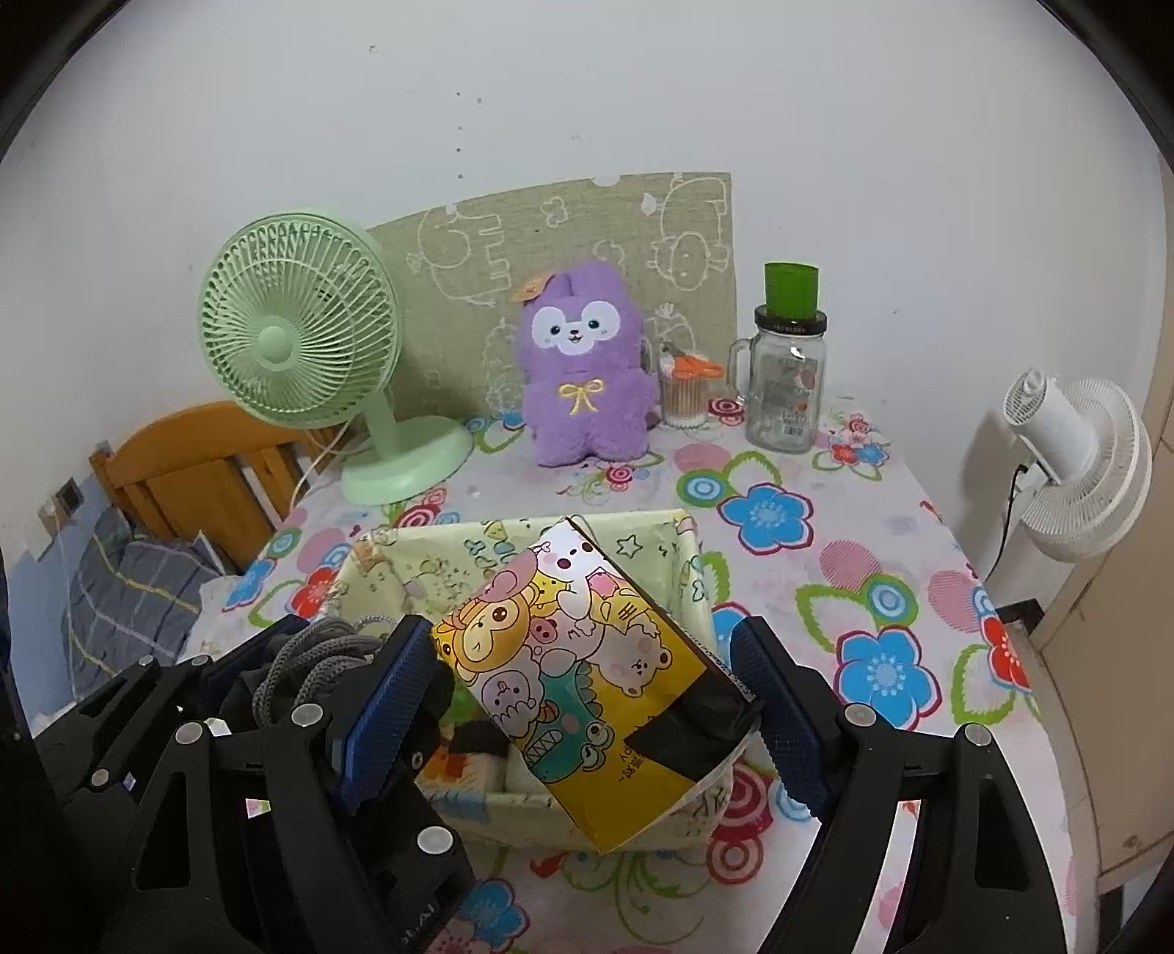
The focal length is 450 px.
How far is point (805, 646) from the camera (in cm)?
26.3
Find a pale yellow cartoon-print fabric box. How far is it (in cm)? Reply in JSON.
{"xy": [425, 571], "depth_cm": 26.7}
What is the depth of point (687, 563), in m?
0.21
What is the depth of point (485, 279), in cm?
49.4
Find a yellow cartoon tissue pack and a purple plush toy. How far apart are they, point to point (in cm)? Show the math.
Yellow cartoon tissue pack: at (613, 707), depth ≈ 9.0 cm
Purple plush toy: at (588, 398), depth ≈ 43.4 cm
Difference in the image plane ≈ 14.5 cm
Depth difference = 43.4 - 9.0 = 34.4 cm
Distance = sqrt(difference in the image plane^2 + depth difference^2) = sqrt(14.5^2 + 34.4^2) = 37.3 cm
